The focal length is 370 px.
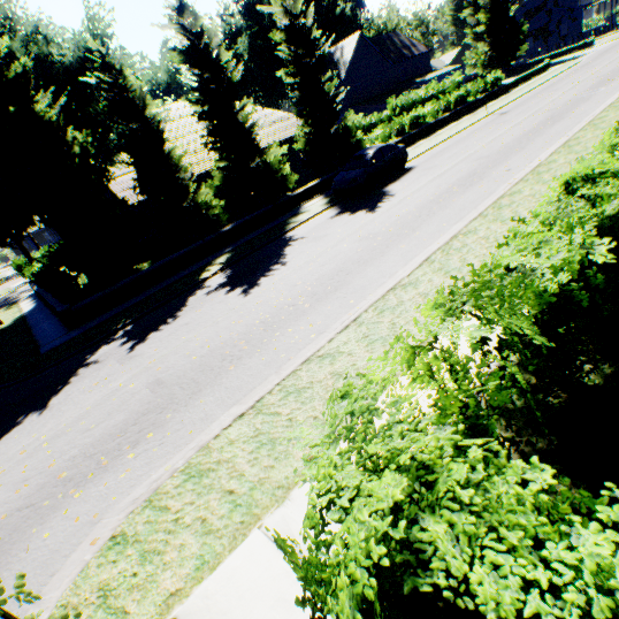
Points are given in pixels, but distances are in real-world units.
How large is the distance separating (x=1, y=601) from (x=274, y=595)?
2.77 meters

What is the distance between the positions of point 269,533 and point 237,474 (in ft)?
3.66

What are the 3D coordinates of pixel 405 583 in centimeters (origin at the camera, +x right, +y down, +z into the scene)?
(45, 128, 162)

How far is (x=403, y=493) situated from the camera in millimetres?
2052

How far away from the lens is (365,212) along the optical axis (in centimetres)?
1523

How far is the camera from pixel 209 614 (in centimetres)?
342

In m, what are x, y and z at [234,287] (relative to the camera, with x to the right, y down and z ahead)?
(-2.54, -0.74, 12.72)

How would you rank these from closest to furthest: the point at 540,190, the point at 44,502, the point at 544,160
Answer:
the point at 44,502, the point at 540,190, the point at 544,160

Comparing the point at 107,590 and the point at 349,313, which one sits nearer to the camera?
the point at 107,590

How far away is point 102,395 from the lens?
8.87 metres

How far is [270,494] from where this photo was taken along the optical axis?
174 inches

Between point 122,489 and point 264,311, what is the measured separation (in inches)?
210

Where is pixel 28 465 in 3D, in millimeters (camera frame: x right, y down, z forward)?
(-5508, 3071, 7257)

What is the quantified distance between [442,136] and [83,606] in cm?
2842

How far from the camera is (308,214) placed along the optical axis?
722 inches

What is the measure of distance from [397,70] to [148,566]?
6388cm

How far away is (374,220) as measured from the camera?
13.7 metres

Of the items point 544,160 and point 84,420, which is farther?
point 544,160

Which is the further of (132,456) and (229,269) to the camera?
(229,269)

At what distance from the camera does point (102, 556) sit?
4.51m

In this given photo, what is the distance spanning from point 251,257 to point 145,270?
5.00 metres

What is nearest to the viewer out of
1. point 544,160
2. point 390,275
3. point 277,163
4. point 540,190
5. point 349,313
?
point 349,313

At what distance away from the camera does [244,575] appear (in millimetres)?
3637
